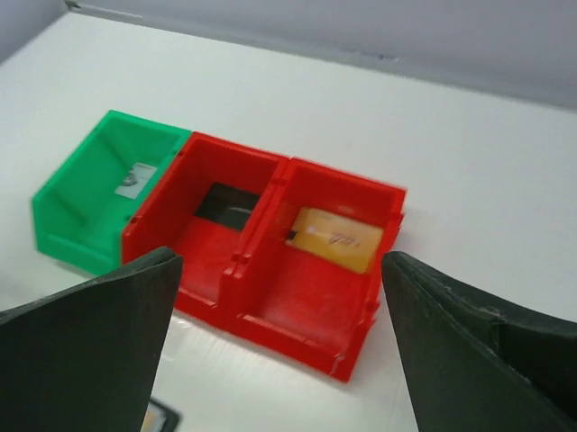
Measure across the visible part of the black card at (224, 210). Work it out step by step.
True size ≈ 4.9 cm
Edge pixels: (220, 224), (233, 187)
Size in the image = √((233 − 220)² + (224 − 187)²) = 39 px
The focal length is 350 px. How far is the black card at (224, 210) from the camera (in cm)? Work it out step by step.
Depth = focal length × true size / size in the image = 350 × 4.9 / 39 = 44.0 cm
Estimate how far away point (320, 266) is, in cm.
37.3
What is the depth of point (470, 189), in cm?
42.5
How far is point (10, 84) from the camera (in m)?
0.576
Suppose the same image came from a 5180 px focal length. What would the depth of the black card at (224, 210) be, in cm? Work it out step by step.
Depth = focal length × true size / size in the image = 5180 × 4.9 / 39 = 650.8 cm
